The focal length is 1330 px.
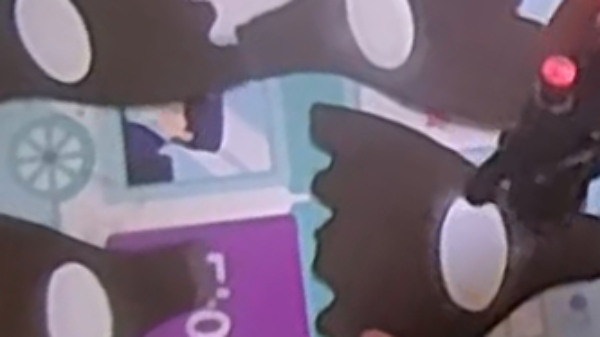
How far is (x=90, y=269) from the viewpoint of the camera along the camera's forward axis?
58.6cm

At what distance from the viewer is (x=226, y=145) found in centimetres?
59.5

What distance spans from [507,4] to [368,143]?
0.087 meters

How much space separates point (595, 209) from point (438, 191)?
6.8 cm

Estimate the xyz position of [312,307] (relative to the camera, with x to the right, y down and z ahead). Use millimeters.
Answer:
(5, 60, 586)

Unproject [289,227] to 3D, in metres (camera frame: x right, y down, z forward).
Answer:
(-0.005, 0.026, 0.591)

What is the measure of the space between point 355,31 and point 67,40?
0.130 metres

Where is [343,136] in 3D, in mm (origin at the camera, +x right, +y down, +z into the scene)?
(19, -14, 595)

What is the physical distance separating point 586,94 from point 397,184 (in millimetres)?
163

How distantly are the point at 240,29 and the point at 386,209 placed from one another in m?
0.104

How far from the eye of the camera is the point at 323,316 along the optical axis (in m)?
0.587

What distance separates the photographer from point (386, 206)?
23.33 inches

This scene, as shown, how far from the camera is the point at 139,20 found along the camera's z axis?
0.599 meters

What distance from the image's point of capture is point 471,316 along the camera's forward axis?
585 mm

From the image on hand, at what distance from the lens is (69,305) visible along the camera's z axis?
1.913 ft

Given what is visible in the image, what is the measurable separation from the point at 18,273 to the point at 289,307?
0.119 m

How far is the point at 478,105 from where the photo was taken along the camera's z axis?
1.946 ft

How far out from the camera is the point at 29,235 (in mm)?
585
